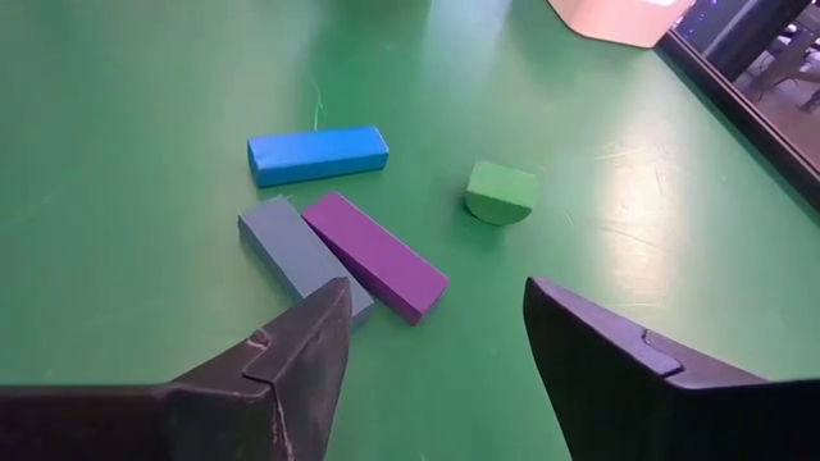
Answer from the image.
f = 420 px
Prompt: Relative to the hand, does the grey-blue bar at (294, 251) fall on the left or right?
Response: Left.

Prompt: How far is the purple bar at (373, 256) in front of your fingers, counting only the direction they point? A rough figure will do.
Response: 3 in.

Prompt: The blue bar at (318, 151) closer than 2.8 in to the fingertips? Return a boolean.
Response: False

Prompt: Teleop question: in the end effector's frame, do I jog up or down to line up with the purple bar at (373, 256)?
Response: Down.

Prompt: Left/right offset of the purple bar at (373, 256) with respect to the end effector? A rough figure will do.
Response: 1 in left.

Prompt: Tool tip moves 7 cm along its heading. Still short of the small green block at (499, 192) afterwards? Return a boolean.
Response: True

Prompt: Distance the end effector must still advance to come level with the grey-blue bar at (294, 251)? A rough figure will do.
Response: 3 in.

